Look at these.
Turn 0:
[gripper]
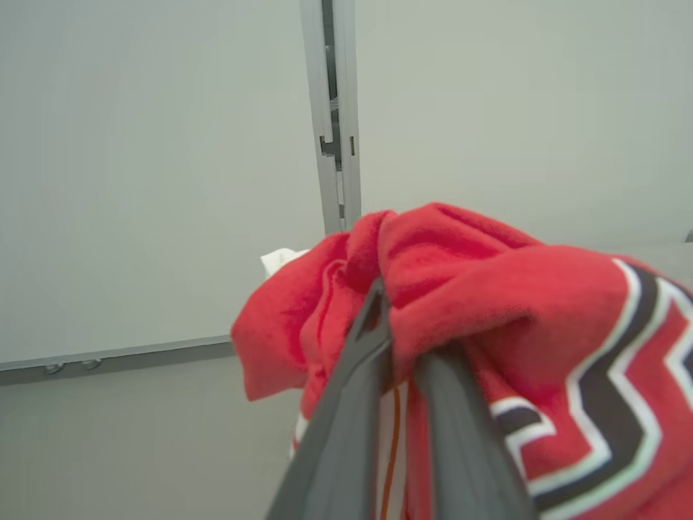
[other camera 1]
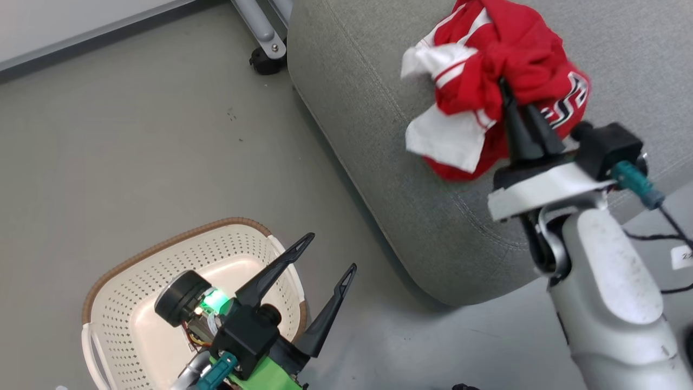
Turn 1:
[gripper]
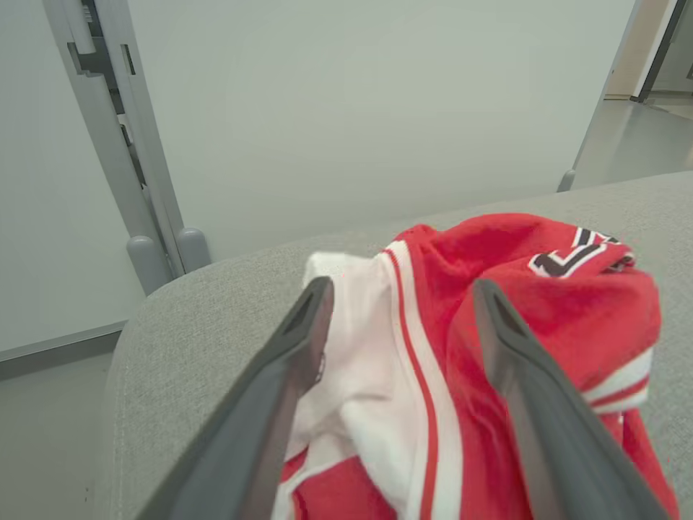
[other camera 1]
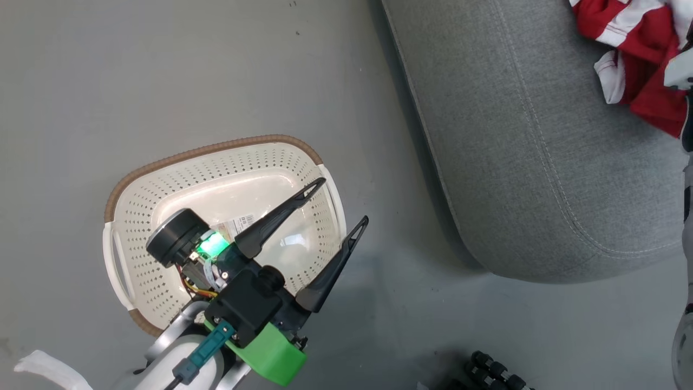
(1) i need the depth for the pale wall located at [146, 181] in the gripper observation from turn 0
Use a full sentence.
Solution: The pale wall located at [146, 181] in the gripper observation from turn 0 appears at a camera distance of 26.6 inches.
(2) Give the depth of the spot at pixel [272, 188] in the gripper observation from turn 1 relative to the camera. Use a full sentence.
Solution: From the look of it, the spot at pixel [272, 188] in the gripper observation from turn 1 is 24.5 inches from the camera.
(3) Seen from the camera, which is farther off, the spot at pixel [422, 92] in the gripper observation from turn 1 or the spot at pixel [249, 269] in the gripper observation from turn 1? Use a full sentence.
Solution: Between the spot at pixel [422, 92] in the gripper observation from turn 1 and the spot at pixel [249, 269] in the gripper observation from turn 1, the object deeper in the scene is the spot at pixel [422, 92] in the gripper observation from turn 1.
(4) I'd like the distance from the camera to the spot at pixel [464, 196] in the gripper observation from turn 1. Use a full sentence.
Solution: From where the picture was taken, the spot at pixel [464, 196] in the gripper observation from turn 1 is about 31.7 inches away.
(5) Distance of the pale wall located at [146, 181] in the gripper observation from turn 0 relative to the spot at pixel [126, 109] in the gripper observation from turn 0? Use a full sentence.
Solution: Taking depth into account, the spot at pixel [126, 109] in the gripper observation from turn 0 and the pale wall located at [146, 181] in the gripper observation from turn 0 are 4.8 inches apart.
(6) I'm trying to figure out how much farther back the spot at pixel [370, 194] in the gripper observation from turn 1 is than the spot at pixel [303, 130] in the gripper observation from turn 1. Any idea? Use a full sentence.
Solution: Subtracting the depth of the spot at pixel [303, 130] in the gripper observation from turn 1 from that of the spot at pixel [370, 194] in the gripper observation from turn 1 gives 4.6 inches.
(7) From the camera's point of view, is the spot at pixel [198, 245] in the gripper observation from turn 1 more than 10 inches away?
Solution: Yes
